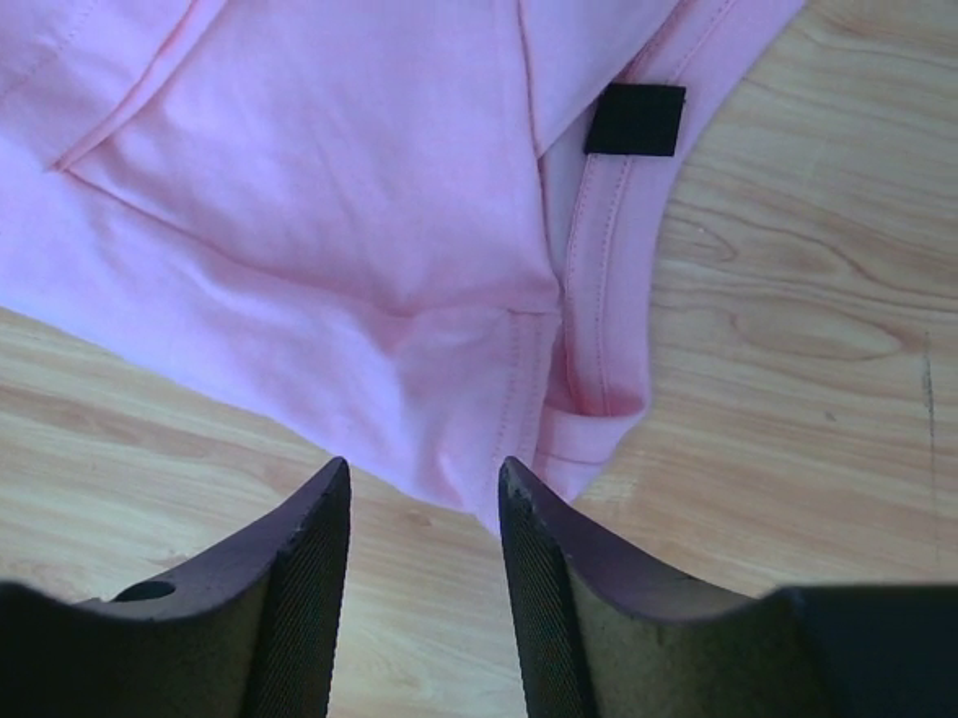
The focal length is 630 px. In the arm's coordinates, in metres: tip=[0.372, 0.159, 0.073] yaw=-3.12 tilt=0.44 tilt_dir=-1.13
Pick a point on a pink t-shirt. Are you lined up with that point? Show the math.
Pink t-shirt: at (333, 215)
Spot straight below the gripper: (448, 408)
Error right in the image ≈ -0.034 m
Error up in the image ≈ 0.050 m
Image right, in the arm's axes = (cos(yaw), sin(yaw)) = (cos(-3.12), sin(-3.12)) = (-1.000, -0.022)
Image up, in the arm's axes = (-sin(yaw), cos(yaw)) = (0.022, -1.000)
Move = error right × image right + error up × image up = -0.034 × (-1.000, -0.022) + 0.050 × (0.022, -1.000) = (0.035, -0.049) m
New position = tip + move = (0.372, 0.159) + (0.035, -0.049) = (0.407, 0.110) m
Distance to move = √(0.035² + (-0.049)²) = 0.060 m
Lined up (within 0.02 m)? 0.060 ≥ 0.02, so no
